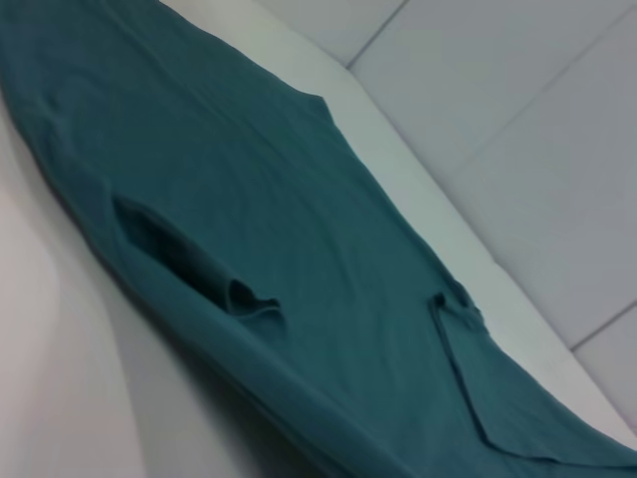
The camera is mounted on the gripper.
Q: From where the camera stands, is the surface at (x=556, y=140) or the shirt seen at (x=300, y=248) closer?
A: The shirt seen at (x=300, y=248) is in front.
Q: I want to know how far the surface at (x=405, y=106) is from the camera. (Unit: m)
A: 1.276 m, roughly.
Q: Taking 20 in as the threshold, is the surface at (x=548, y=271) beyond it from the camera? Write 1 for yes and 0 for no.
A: 1
